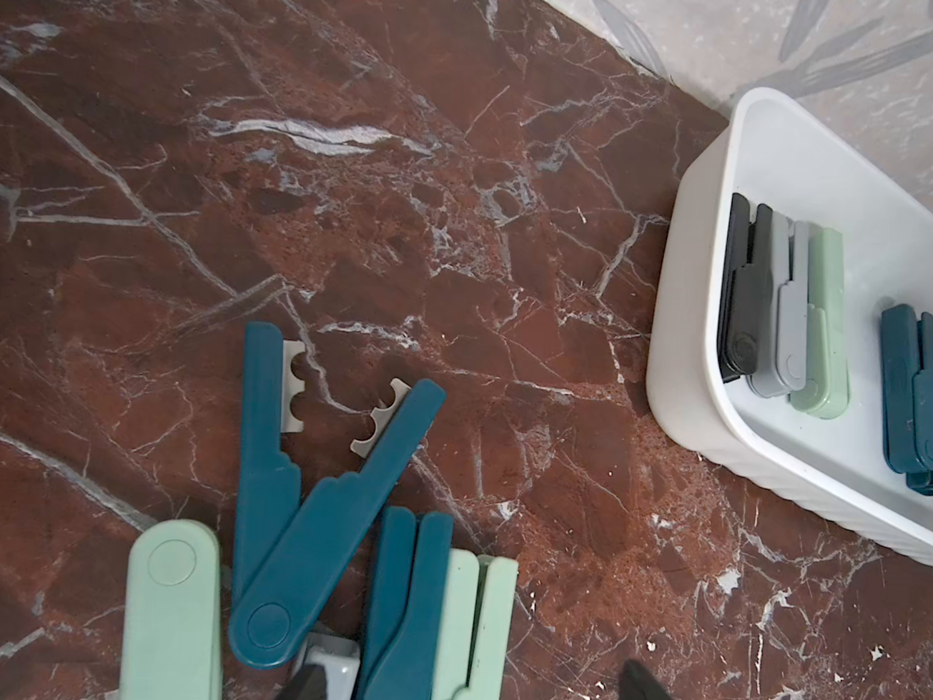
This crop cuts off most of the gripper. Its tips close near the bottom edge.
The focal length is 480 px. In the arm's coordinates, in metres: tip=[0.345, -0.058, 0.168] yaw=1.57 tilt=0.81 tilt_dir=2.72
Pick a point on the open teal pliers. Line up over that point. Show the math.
Open teal pliers: pixel (308, 503)
Spot straight below the gripper: (347, 608)
Gap right in the image ≈ -0.024 m
Gap up in the image ≈ 0.044 m
Image right, in the arm's axes = (cos(yaw), sin(yaw)) = (cos(1.57), sin(1.57)) = (0.001, 1.000)
Image up, in the arm's axes = (-sin(yaw), cos(yaw)) = (-1.000, 0.001)
Move = gap right × image right + gap up × image up = -0.024 × (0.001, 1.000) + 0.044 × (-1.000, 0.001) = (-0.044, -0.024) m
New position = tip + move = (0.345, -0.058) + (-0.044, -0.024) = (0.301, -0.082) m
Length of the move = √((-0.044)² + (-0.024)²) = 0.050 m
Lined up to begin with (within 0.02 m)? 0.050 ≥ 0.02, so no
